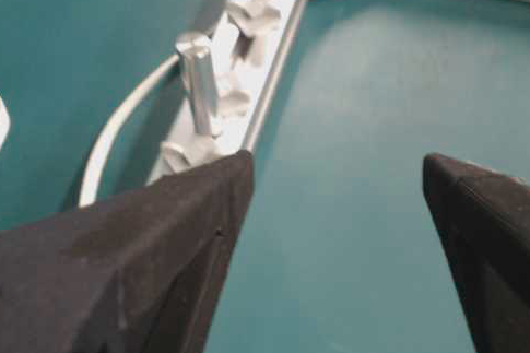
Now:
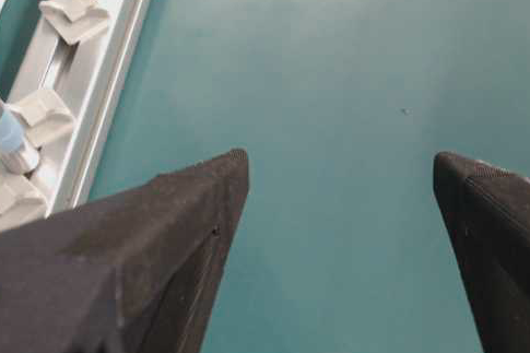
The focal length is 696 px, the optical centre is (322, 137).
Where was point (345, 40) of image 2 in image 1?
hidden
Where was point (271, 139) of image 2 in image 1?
[373, 293]
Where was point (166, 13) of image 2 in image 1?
[274, 152]
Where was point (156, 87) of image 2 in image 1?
[261, 229]
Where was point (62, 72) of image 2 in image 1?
hidden
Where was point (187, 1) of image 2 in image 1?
[294, 141]
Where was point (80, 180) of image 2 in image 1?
hidden
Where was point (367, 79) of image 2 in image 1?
hidden
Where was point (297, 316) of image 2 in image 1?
out of view
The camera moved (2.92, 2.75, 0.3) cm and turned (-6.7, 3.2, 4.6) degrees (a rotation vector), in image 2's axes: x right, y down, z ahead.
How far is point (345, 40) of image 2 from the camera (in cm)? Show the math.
Same point in image 1: hidden, so can't triangulate
Depth by eye: about 30.6 cm
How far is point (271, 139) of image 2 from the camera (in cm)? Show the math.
Same point in image 1: (373, 293)
Lens distortion: small
Without the rotation = (373, 293) rotated by (6.7, -3.2, -4.6) degrees = (342, 206)
Disparity in x = 342 - 271 = 71 px
Pixels from centre = 342 - 322 = 20 px
Depth = (focal length * move right - pixels from centre * move ahead) / disparity = (696 * 2.92 - 20 * 0.3) / 71 = (2032.32 - 6) / 71 = 2026.32 / 71 = 28.5 cm
